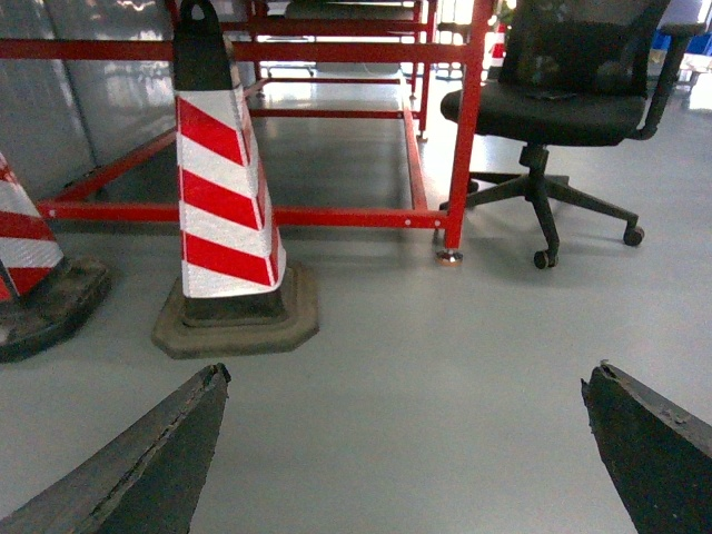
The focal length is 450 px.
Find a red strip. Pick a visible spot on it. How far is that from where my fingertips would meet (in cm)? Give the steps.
Where the fingertips would meet: at (403, 378), depth ≈ 10.1 cm
Red strip: at (206, 195), depth ≈ 88.4 cm
Ahead = object depth − fingertip depth = 88.4 − 10.1 = 78.3 cm
Right of the fingertips ≈ -32.0 cm
Down from the fingertips ≈ -18.7 cm
Straight-line distance = √(ahead² + right² + down²) = √(78.3² + (-32.0)² + (-18.7)²) = 86.6 cm
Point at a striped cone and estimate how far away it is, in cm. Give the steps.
Pixel: (238, 300)
Edges: (235, 68), (235, 353)
Span in the image = 353 − 68 = 285 px
Physical span ≈ 57.2 cm
Distance from the camera = focal length × physical span / span in the image = 450 × 57.2 / 285 = 90.3 cm
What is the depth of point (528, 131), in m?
1.112
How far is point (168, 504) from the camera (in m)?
0.080
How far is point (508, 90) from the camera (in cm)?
132.8
